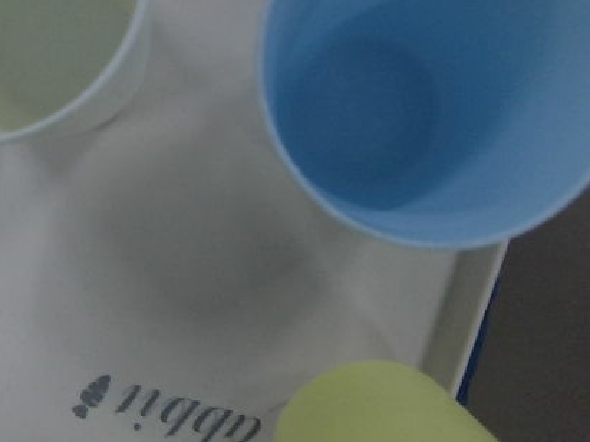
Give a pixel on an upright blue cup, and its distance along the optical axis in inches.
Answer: (x=451, y=72), 8.3 inches
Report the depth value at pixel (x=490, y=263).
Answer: Approximately 9.6 inches.
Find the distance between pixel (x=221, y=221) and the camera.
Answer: Approximately 9.1 inches.
